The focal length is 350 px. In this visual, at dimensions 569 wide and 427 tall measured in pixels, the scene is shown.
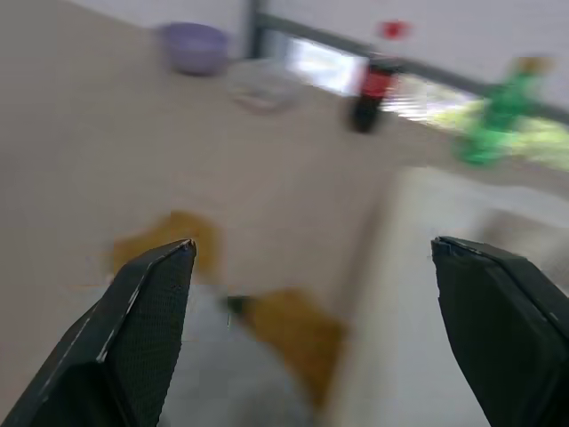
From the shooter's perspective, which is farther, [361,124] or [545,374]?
[361,124]

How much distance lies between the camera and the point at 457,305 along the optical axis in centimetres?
8.6

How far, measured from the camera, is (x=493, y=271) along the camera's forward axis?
0.242 feet

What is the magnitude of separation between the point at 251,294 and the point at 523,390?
26.3cm

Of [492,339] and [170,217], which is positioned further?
[170,217]

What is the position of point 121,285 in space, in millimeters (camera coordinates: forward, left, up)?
(71, 32, -15)

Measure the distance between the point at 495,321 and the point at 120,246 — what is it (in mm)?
315

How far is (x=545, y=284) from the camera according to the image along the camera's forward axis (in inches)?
2.74

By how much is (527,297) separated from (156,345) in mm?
75

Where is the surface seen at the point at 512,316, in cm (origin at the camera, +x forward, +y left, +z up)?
(6.6, -4.4, -1.9)

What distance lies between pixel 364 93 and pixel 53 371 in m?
0.576

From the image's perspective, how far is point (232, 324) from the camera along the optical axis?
0.909 ft

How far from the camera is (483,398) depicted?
0.240 feet

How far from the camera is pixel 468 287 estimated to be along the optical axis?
8.1cm

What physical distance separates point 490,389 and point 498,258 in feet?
0.090

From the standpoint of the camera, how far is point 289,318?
0.298m

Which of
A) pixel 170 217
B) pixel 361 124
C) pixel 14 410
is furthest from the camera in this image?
pixel 361 124

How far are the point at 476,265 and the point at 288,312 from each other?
239 mm

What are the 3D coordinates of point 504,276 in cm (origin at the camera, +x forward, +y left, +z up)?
(7.2, -4.7, -1.3)

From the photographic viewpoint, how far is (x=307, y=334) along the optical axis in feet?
0.938

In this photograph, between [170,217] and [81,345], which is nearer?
[81,345]

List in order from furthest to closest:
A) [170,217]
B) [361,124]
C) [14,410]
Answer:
[361,124] → [170,217] → [14,410]

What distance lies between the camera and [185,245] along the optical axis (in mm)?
98
